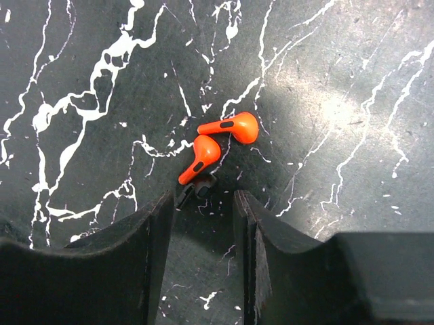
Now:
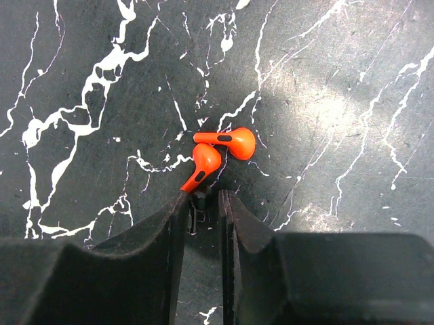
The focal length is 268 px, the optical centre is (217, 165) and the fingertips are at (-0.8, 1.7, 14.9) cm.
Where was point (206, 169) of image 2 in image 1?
[205, 160]
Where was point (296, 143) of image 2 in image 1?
[298, 130]
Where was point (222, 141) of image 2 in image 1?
[225, 128]
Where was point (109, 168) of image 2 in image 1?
[115, 152]
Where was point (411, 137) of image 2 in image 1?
[414, 125]
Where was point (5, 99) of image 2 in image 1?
[17, 84]
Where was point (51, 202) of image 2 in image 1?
[59, 185]
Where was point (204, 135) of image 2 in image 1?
[206, 126]
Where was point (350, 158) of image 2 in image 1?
[352, 146]
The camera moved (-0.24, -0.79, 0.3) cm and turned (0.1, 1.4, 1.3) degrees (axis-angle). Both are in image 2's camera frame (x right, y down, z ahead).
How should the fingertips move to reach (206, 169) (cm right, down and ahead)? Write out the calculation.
Same point in image 1: (205, 160)
Lens distortion: small
Corrected for the turn = (205, 160) rotated by (-0.1, -1.4, -1.3) degrees = (198, 161)
Shift in x = 198 - 206 = -8 px, too small to triangulate
Depth by eye: about 14.0 cm
Right of the camera = (x - centre x) * depth / focal length = (206 - 217) * 14.0 / 268 = -0.6 cm
Down from the camera = (y - centre y) * depth / focal length = (169 - 165) * 14.0 / 268 = 0.2 cm
Offset = (right, down, depth) - fingertips = (-0.6, 0.2, 14.0) - (-0.8, 1.7, 14.9) = (0.2, -1.5, -0.9) cm
Between the fingers? maybe
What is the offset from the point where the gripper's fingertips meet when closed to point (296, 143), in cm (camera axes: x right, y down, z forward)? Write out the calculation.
Same point in image 1: (298, 130)
Lens distortion: small
Corrected for the turn = (298, 130) rotated by (-0.1, -1.4, -1.3) degrees = (290, 129)
Shift in y = 129 - 143 = -14 px
Pixels from centre = 129 - 165 = -36 px
Depth = (focal length * move down - pixels from centre * move ahead) / shift = (268 * (-0.79) - (-36) * 0.3) / (-14) = (-211.72 - (-10.8)) / (-14) = -200.92 / (-14) = 14.4 cm
Right of the camera = (x - centre x) * depth / focal length = (296 - 217) * 14.4 / 268 = 4.2 cm
Down from the camera = (y - centre y) * depth / focal length = (143 - 165) * 14.4 / 268 = -1.2 cm
Offset = (right, down, depth) - fingertips = (4.2, -1.2, 14.4) - (-0.8, 1.7, 14.9) = (5.0, -2.9, -0.5) cm
Between the fingers? no
